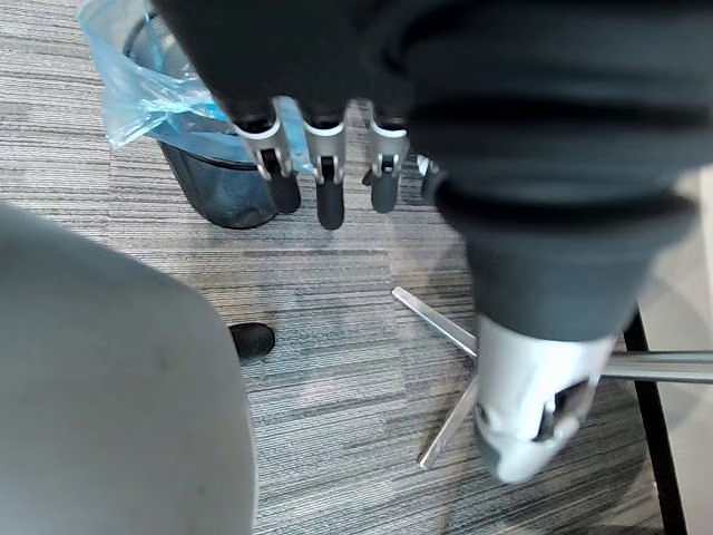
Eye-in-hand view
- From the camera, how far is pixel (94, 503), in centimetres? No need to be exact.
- 10 centimetres
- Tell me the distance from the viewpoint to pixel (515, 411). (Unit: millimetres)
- 70 millimetres
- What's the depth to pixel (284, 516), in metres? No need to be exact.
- 0.52 metres
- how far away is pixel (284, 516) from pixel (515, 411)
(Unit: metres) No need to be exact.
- 0.59 metres
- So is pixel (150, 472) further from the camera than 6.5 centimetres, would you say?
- yes
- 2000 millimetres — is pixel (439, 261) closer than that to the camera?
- yes
